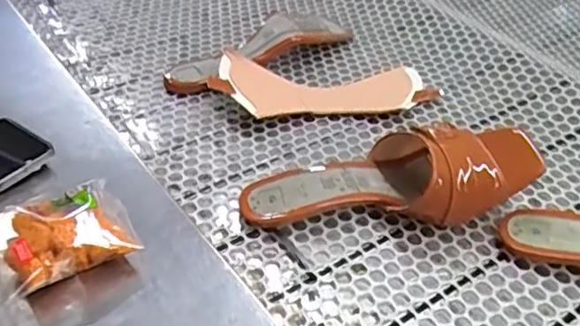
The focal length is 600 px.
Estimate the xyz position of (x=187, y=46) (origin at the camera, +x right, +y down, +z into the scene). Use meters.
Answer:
(-0.122, -0.139, 0.720)

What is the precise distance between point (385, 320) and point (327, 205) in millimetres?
107

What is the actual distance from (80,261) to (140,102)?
0.831 feet

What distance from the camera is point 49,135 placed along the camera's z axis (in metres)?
0.526

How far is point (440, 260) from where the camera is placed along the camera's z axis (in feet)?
1.524

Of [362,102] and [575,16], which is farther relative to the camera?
[575,16]

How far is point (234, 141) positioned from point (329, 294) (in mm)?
198

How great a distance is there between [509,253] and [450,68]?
0.273m

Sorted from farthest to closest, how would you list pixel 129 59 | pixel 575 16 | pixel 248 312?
pixel 575 16
pixel 129 59
pixel 248 312

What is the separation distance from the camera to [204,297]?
40.2cm

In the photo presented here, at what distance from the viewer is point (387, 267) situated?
456mm

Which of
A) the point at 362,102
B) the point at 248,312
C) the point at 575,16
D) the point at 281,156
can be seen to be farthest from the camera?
the point at 575,16

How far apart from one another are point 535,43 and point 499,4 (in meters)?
0.110

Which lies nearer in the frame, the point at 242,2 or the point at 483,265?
the point at 483,265

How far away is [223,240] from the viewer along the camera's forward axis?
476 mm

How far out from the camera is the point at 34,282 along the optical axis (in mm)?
385

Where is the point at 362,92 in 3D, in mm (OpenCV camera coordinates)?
(78, -75, 639)

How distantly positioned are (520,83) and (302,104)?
0.240m

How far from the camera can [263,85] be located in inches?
24.25

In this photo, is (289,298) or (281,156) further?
(281,156)

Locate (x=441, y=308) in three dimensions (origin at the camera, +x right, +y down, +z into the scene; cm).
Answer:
(10.8, 10.4, 42.7)

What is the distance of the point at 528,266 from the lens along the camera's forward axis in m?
0.462

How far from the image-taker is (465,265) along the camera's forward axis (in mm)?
461
